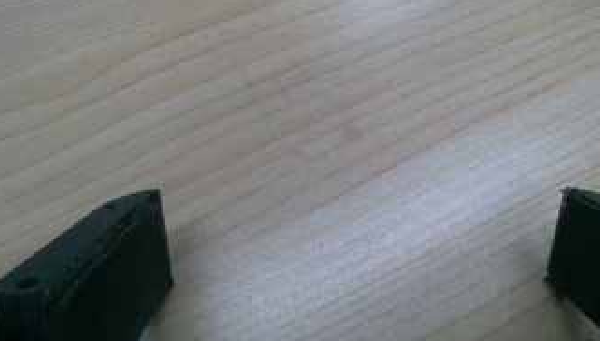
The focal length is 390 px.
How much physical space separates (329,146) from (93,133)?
0.071 metres

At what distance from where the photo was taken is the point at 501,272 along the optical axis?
0.095 metres

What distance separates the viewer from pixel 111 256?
2.69 inches

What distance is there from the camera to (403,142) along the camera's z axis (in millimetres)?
114

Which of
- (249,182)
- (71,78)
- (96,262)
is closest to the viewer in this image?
(96,262)

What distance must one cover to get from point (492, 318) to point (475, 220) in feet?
0.081

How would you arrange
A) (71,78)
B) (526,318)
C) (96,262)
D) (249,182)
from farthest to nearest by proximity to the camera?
(71,78) → (249,182) → (526,318) → (96,262)

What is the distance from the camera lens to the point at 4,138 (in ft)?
0.395

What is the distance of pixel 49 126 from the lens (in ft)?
0.399

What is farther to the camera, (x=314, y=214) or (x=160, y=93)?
(x=160, y=93)

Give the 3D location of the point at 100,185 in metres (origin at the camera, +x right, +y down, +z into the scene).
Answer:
(-0.056, 0.004, 0.112)

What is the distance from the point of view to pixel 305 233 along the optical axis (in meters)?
0.103

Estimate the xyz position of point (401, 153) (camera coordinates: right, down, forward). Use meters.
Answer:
(0.029, -0.005, 0.112)

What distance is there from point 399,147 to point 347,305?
4.7cm

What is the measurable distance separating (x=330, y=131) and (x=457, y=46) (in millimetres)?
54

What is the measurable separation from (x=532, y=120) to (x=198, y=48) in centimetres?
10.8

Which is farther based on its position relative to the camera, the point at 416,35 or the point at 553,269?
the point at 416,35

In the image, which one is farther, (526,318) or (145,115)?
(145,115)

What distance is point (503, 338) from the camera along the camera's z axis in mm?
88

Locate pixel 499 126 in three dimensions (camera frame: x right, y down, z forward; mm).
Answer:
(59, -13, 114)

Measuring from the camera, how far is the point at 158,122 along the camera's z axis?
0.396ft

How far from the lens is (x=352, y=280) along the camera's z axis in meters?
0.097

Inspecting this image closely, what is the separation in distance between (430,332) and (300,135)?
0.063 m
